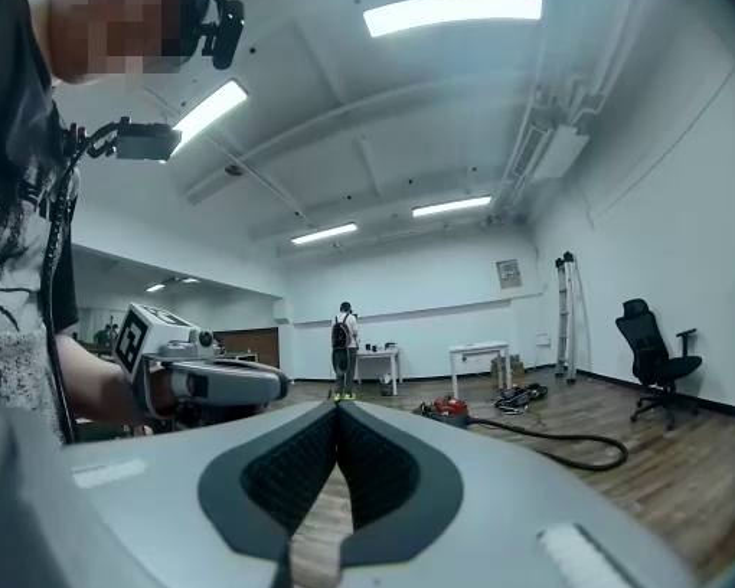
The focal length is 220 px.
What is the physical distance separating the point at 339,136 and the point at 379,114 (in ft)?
1.684

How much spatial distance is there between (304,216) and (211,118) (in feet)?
8.138

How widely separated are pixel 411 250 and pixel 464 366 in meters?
2.622

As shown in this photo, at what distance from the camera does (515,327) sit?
3884mm

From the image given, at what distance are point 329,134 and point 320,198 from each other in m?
1.411

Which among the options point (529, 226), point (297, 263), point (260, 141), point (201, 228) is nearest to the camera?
point (260, 141)

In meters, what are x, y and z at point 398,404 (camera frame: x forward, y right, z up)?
(3.035, 0.484, -1.629)

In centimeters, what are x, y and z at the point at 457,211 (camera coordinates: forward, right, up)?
(400.7, 176.7, 159.8)

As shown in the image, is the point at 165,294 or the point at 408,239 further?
the point at 165,294

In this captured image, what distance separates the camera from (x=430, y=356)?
4.284m

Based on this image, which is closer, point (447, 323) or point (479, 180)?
point (479, 180)

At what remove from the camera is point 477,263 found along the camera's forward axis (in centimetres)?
420.8

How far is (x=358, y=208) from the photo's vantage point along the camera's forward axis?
12.043ft

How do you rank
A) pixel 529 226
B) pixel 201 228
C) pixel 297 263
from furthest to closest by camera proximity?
pixel 297 263 → pixel 529 226 → pixel 201 228

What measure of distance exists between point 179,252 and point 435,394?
4.675m

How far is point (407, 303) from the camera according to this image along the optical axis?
176.85 inches

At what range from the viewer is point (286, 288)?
5140mm

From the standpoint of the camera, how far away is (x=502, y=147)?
2622mm

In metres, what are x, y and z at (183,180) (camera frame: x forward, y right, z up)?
(2.415, -2.741, 1.764)

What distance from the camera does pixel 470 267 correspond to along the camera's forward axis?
4240 mm

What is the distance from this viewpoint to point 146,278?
4.367 metres

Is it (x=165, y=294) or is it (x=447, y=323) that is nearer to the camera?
(x=447, y=323)

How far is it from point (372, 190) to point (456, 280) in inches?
92.84
